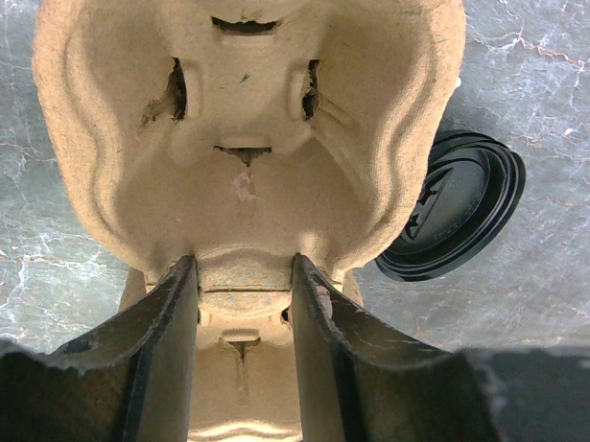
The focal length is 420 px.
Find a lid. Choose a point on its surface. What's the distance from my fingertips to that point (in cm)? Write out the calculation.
Where the fingertips would meet: at (245, 265), depth ~ 14.9 cm
Lid: at (476, 171), depth ~ 23.0 cm
Ahead = object depth - fingertip depth = 23.0 - 14.9 = 8.1 cm
Right of the fingertips ~ 12.8 cm
Down from the fingertips ~ -4.2 cm
Straight-line distance = sqrt(ahead**2 + right**2 + down**2) = sqrt(8.1**2 + 12.8**2 + (-4.2)**2) = 15.7 cm
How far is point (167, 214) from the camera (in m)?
0.14
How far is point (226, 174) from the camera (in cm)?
16.1
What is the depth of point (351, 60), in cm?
12.7
